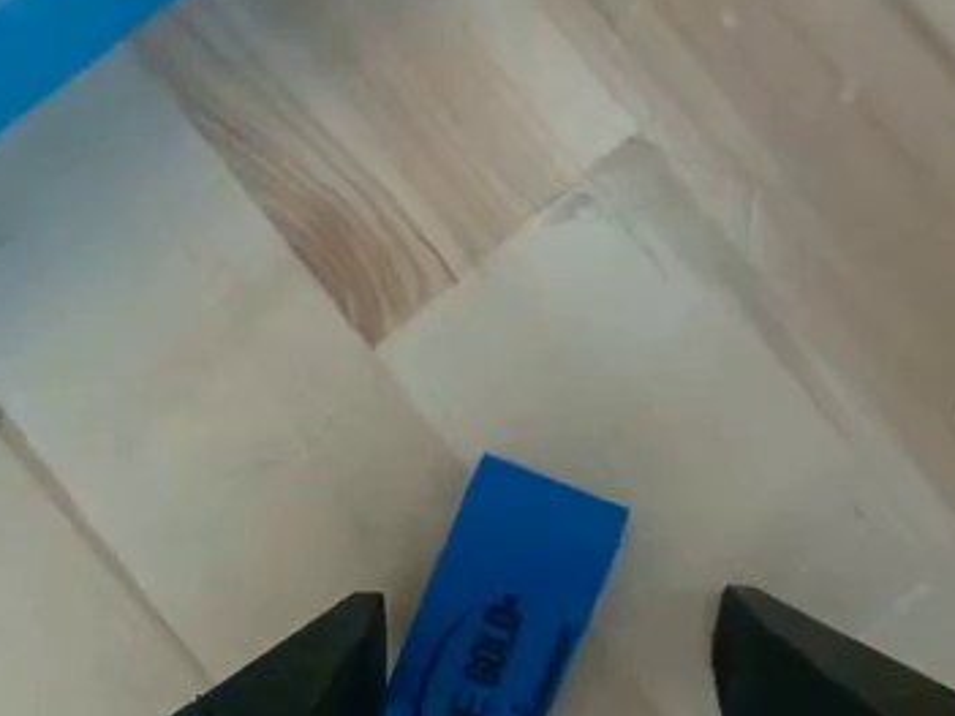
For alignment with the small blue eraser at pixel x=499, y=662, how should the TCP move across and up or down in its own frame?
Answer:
Jog 0.7 cm to the left and 0.3 cm down.
